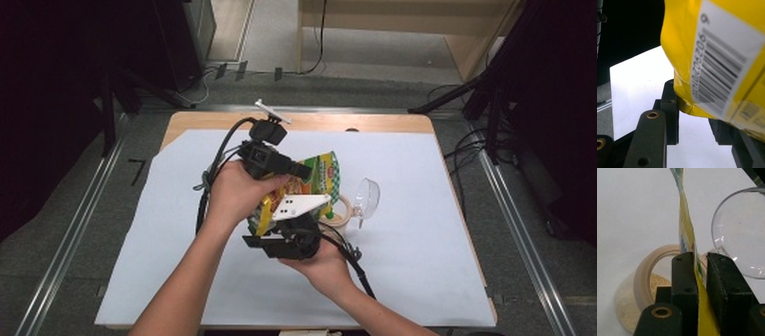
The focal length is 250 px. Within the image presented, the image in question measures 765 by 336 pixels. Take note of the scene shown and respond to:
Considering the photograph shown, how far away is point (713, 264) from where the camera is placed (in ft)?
0.33

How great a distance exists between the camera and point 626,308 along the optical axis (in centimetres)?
27.5

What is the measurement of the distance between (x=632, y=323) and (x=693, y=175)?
0.833 ft

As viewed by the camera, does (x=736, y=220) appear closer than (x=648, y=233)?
Yes

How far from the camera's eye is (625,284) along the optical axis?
0.960 feet

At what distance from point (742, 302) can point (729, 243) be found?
0.504 feet

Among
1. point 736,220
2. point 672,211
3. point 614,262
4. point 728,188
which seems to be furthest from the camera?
point 728,188

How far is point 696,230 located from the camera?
37.0 cm

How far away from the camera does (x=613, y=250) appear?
301 millimetres

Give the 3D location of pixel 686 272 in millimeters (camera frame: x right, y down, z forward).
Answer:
(2, 8, 98)

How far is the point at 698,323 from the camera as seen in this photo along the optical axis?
8.1 centimetres

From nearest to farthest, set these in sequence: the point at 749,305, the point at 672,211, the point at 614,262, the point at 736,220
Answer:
the point at 749,305, the point at 736,220, the point at 614,262, the point at 672,211

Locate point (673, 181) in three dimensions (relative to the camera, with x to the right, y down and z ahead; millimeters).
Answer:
(-12, -106, 384)

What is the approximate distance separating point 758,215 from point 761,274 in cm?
5.2

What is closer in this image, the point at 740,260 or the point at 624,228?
the point at 740,260

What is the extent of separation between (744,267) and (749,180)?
29.0cm

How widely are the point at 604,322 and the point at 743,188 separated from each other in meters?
0.33

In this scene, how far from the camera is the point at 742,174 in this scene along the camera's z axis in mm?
465

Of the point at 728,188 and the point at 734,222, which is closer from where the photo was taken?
the point at 734,222

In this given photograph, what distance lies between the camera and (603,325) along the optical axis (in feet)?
0.87

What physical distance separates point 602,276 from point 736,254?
0.505 feet

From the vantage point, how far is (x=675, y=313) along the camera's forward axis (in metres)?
0.07

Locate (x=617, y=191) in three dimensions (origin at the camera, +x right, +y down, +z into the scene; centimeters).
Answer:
(-8.5, -7.9, 33.3)
